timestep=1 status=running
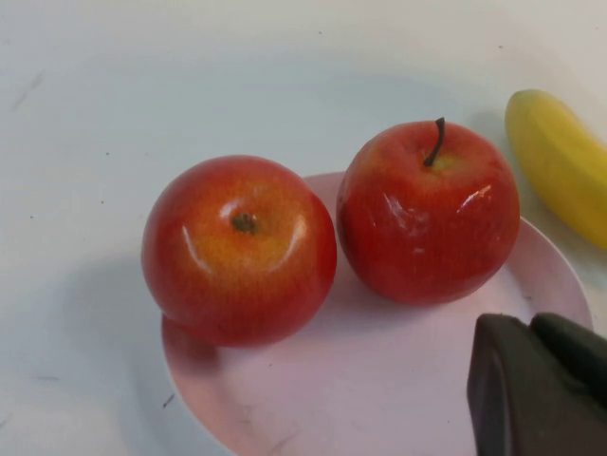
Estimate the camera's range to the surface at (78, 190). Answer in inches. about 10.7 inches
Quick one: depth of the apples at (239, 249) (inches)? about 6.6 inches
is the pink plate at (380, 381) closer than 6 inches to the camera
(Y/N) N
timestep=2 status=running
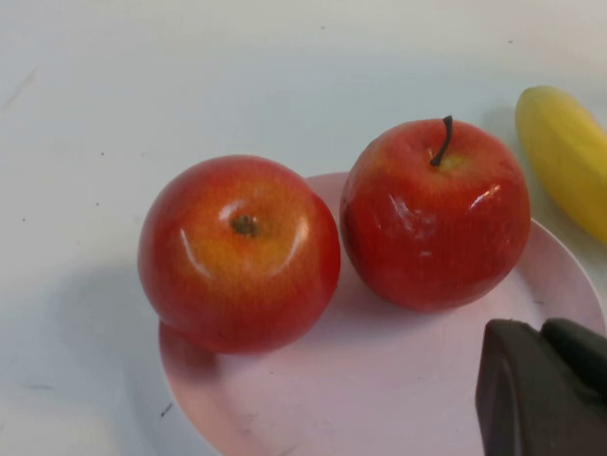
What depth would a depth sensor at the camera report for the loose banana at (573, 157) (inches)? about 10.1 inches
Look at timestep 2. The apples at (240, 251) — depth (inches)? about 6.6 inches
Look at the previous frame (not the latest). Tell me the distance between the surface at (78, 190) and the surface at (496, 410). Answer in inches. about 9.4 inches
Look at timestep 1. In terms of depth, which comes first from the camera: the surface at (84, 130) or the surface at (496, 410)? the surface at (496, 410)
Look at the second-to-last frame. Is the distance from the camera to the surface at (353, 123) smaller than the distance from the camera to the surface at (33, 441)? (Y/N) N
